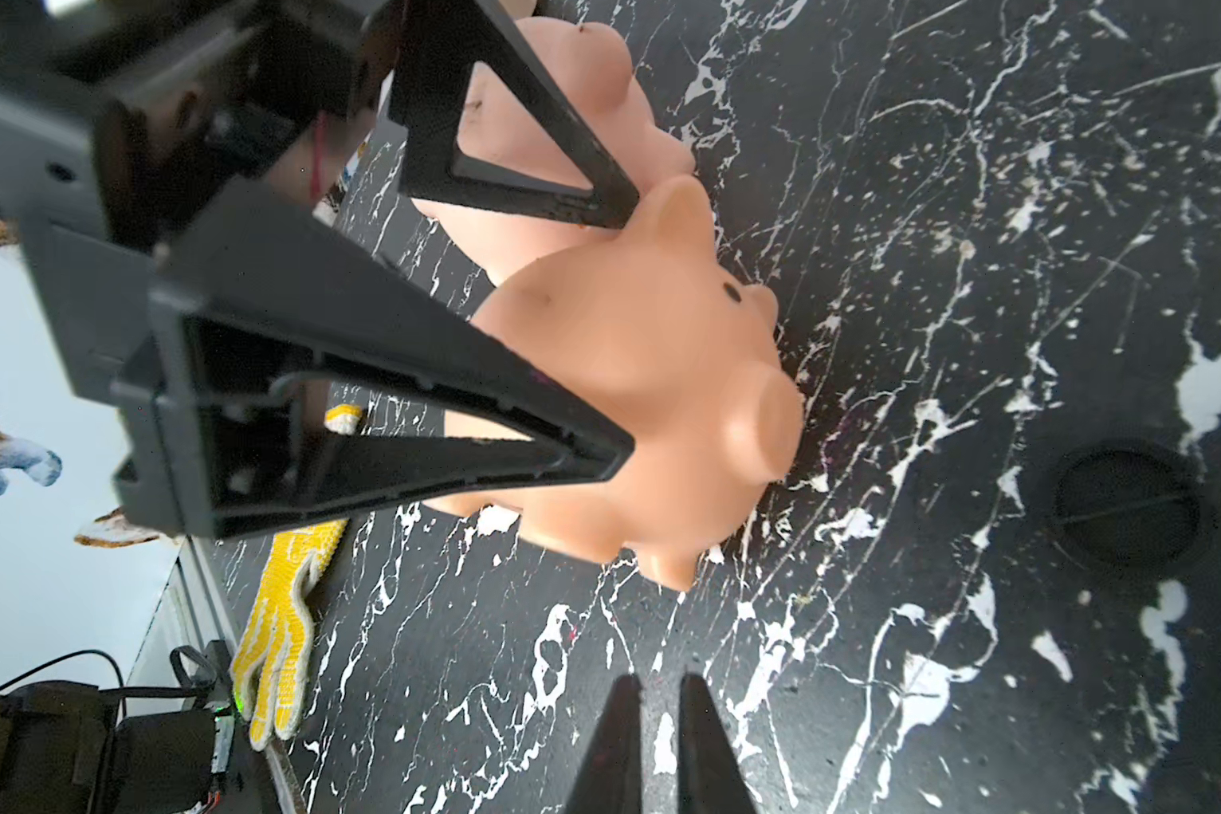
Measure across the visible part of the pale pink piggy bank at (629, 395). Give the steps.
Actual size: about 10.9 cm
Endpoints: (578, 556), (699, 183)
Size in pixels = sqrt((699 - 578)^2 + (556 - 183)^2) = 392 px
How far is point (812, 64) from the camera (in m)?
0.250
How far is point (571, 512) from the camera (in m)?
0.139
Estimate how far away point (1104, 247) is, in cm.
16.3
